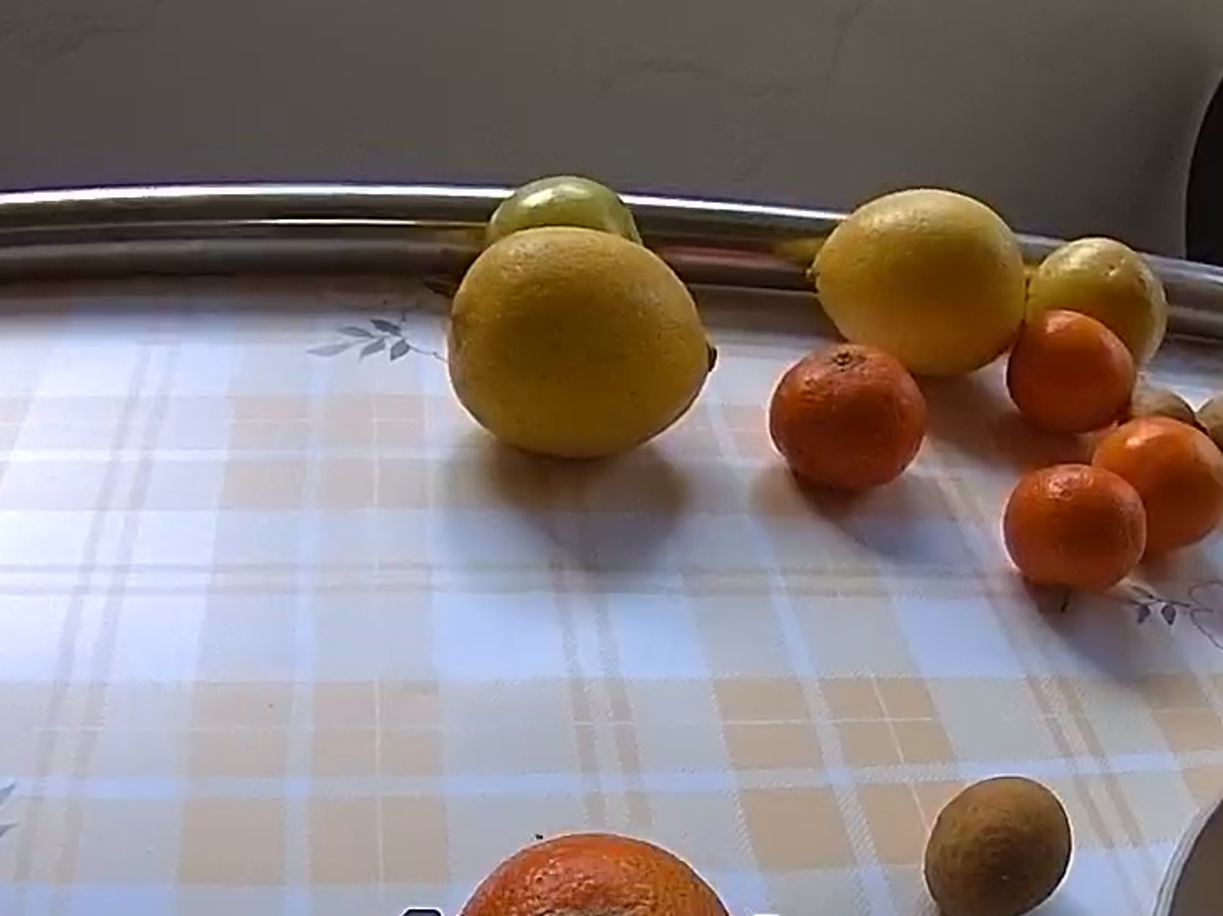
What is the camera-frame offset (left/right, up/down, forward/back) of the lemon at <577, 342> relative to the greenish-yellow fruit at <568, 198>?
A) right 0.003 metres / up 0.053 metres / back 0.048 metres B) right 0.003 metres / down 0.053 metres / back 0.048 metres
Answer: B
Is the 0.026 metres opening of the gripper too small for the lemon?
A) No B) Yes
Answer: B
